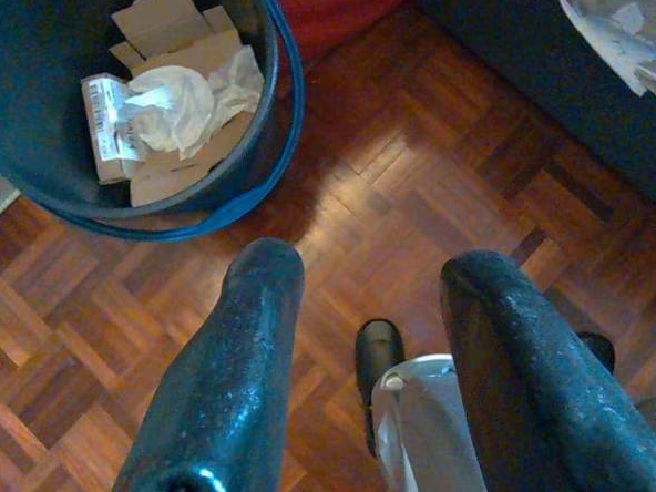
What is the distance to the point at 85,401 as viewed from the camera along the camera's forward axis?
673 mm

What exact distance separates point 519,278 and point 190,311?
2.132 ft

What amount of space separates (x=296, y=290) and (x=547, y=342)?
0.045 m

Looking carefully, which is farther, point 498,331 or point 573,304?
point 573,304

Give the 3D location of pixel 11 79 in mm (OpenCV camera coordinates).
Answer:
(-332, -175, 471)

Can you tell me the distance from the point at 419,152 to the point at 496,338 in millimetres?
638

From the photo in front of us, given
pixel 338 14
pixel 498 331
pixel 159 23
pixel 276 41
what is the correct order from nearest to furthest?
1. pixel 498 331
2. pixel 276 41
3. pixel 159 23
4. pixel 338 14

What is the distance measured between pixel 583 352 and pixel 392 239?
0.607 metres

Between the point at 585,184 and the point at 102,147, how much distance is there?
2.231 feet

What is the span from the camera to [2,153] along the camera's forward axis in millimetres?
426

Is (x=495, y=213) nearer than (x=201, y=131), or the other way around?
(x=201, y=131)

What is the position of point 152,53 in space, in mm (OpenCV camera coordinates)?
(-229, -250, 580)

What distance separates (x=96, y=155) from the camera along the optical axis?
0.564m

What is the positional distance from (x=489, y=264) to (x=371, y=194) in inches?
23.47

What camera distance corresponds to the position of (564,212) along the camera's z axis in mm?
656

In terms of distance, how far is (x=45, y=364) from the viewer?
26.94 inches

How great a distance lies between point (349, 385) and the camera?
647 mm

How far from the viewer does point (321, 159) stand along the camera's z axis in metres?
0.688

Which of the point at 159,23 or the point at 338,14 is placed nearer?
the point at 159,23

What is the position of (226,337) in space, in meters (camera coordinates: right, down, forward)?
(-0.015, 0.013, 0.064)

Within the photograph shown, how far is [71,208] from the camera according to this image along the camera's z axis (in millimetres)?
413

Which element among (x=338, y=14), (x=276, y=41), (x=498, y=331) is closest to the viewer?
(x=498, y=331)

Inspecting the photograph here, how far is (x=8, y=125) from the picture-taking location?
45.7 centimetres
